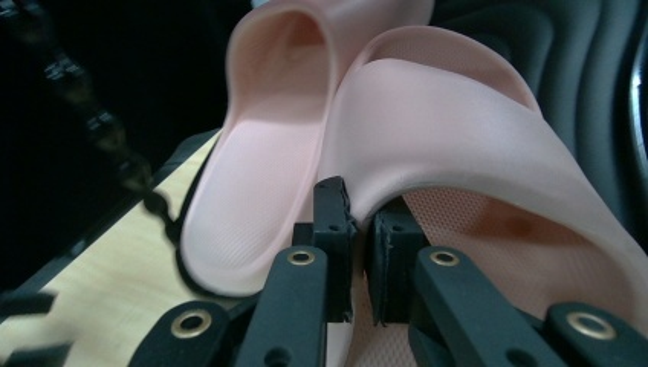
Taking depth into account, the point at (390, 201) and the point at (307, 254) are 3.1 centimeters apart.
The point at (248, 285) and the point at (38, 23) are 15.5 centimeters apart.
The camera sees the point at (307, 254) at a depth of 7.3 centimeters.
The camera sees the point at (390, 201) at a depth of 9.2 centimeters.
The range from the camera to the point at (263, 170) is 20.3 centimeters.
Comparing how far the point at (187, 202) and the point at (248, 285) are from the camera, the farther is the point at (187, 202).
